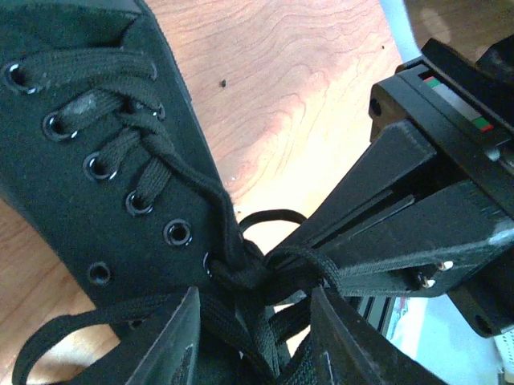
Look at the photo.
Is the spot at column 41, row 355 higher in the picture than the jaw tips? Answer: No.
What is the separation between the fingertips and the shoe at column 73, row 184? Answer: Approximately 67 millimetres.
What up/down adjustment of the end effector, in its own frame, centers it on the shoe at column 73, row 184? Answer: Up by 34 millimetres.
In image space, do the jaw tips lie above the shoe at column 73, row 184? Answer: No.
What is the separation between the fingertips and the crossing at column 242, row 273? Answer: Approximately 13 millimetres.
